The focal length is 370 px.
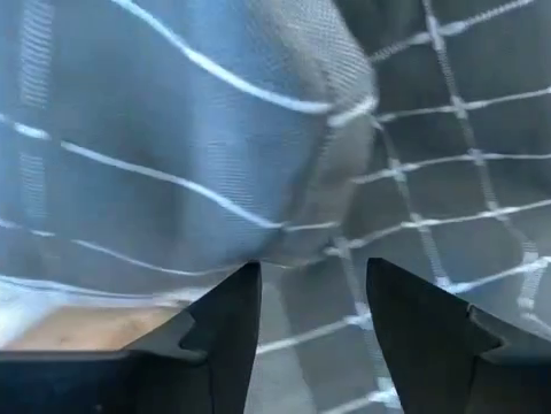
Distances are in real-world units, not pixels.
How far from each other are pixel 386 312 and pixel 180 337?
0.05m

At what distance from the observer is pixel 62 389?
3.5cm

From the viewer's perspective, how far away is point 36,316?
0.15 m

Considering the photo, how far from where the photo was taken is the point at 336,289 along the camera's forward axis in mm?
166

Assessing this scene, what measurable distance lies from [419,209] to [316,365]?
0.09 meters

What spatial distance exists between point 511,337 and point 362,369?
0.10m

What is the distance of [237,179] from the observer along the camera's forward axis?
0.09 metres

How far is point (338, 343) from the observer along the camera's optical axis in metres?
0.16

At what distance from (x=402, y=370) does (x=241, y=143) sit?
0.203 ft

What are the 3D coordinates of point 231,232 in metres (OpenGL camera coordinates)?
(-0.011, -0.007, -0.098)

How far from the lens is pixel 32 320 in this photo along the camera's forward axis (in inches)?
5.95

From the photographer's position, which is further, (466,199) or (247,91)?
(466,199)

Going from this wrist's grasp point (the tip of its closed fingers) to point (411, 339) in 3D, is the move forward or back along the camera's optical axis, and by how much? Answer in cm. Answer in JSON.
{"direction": "back", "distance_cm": 3.3}

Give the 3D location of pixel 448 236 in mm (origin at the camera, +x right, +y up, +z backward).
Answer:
(83, -14, -177)

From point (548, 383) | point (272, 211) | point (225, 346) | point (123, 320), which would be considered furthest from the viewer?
point (123, 320)

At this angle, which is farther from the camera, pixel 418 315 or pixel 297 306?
pixel 297 306

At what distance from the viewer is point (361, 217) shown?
0.18m

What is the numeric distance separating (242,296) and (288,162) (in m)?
0.03

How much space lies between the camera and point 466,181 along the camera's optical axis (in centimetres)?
18.3

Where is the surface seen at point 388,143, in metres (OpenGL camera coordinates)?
(0.056, 0.031, -0.182)

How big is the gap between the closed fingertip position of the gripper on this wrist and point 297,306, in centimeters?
5.9

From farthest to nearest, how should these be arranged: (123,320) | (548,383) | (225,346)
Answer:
(123,320) > (225,346) > (548,383)

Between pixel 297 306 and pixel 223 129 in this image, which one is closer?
pixel 223 129

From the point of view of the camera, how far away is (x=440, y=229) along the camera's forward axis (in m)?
0.18

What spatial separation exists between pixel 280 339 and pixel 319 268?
3.6 cm

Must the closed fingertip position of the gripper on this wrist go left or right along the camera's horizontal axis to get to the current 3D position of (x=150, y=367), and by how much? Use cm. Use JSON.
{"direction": "left", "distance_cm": 2.5}

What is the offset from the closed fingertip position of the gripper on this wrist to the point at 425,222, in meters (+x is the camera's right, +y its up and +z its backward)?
(0.060, 0.013, -0.069)
